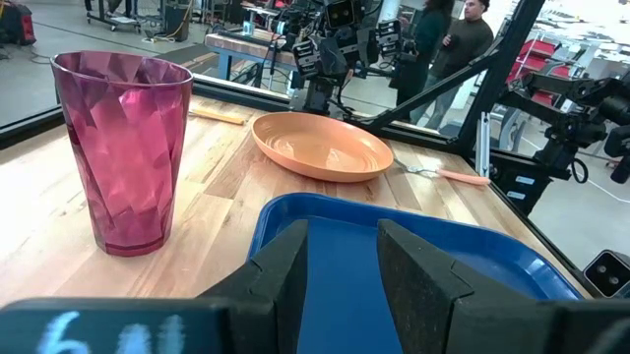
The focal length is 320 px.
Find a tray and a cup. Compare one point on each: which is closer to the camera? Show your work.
Tray: pixel (346, 318), depth ≈ 27.7 cm
Cup: pixel (123, 91), depth ≈ 20.4 cm
Compare the depths: 20.4 < 27.7
Closer to the camera: cup
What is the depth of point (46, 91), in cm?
266.6
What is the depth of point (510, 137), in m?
2.117
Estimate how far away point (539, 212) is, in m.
2.674
